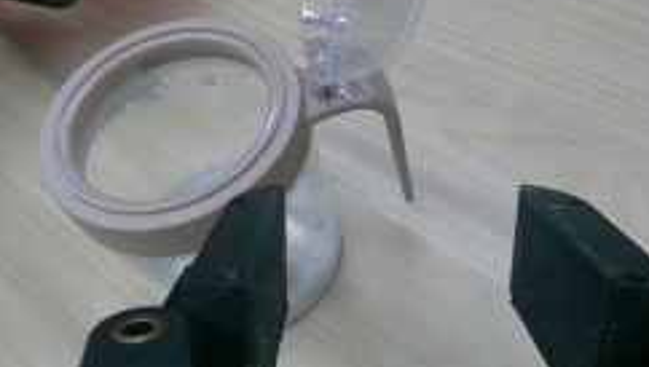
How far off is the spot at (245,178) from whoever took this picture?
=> 15.6cm
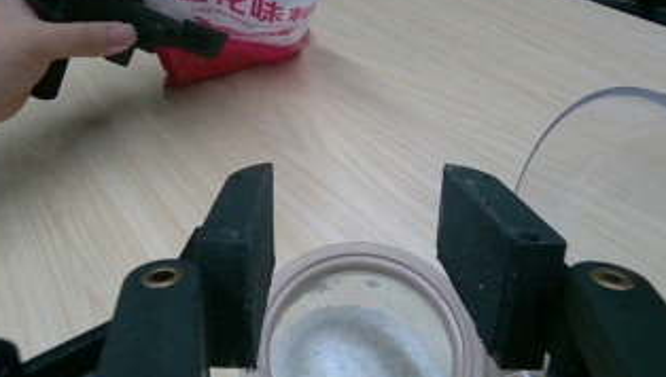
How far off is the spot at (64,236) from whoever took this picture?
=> 30.0cm
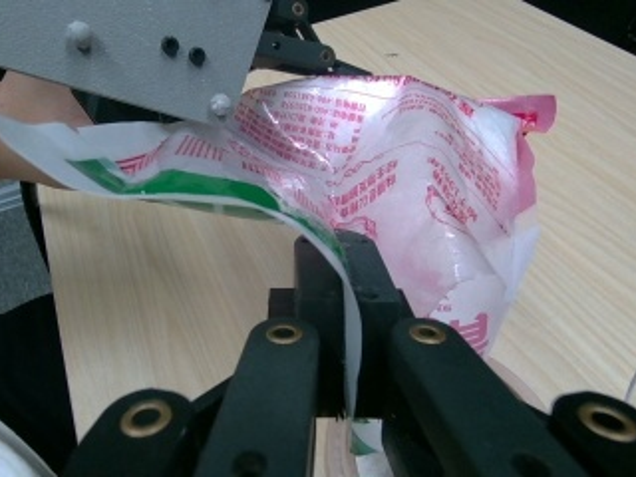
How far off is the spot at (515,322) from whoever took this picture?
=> 27.5cm
